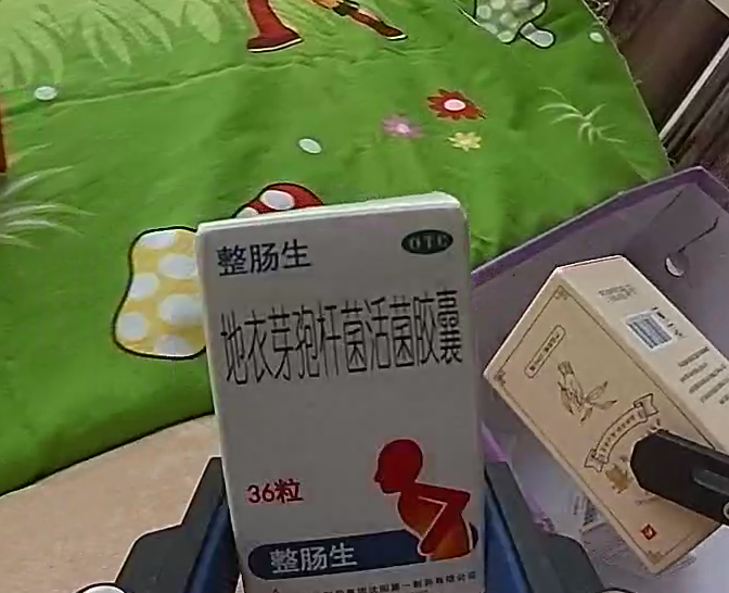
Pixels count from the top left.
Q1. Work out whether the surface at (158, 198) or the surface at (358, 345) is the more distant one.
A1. The surface at (158, 198).

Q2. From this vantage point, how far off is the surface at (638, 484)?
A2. 186 mm.

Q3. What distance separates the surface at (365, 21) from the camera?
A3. 396 mm.

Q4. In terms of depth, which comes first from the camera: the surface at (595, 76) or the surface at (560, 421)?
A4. The surface at (560, 421).

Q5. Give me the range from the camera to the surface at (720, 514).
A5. 158 mm.

